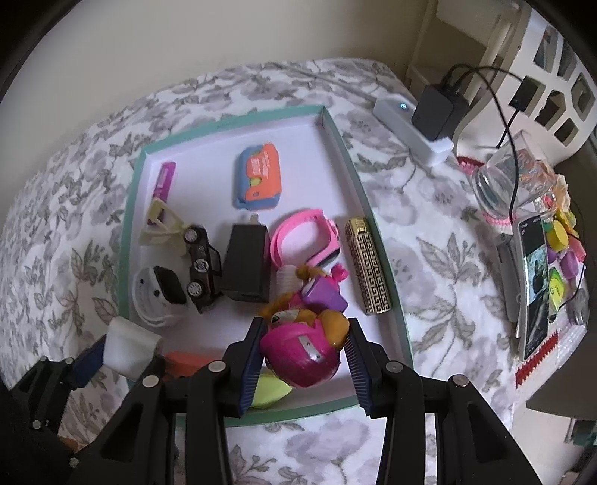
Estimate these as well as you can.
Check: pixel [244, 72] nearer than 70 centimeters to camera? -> Yes
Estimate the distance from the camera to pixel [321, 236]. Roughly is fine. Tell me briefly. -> 20 centimeters from the camera.
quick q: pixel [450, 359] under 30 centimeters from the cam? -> Yes
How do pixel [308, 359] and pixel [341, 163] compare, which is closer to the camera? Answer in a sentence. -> Pixel [308, 359] is in front.
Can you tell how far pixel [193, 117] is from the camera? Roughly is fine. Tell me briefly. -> Roughly 26 centimeters from the viewpoint.
